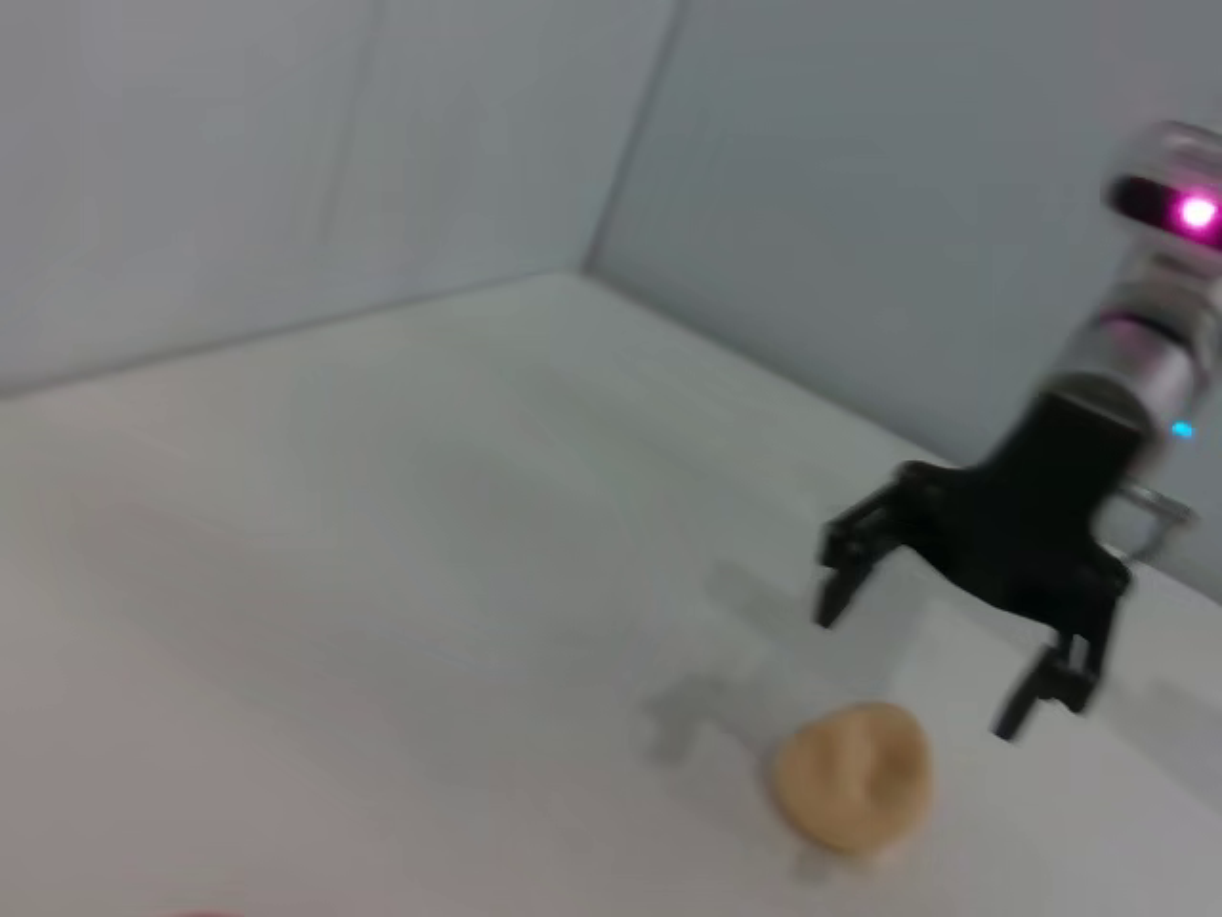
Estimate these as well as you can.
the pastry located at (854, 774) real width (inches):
2.5
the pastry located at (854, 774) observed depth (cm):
44.0
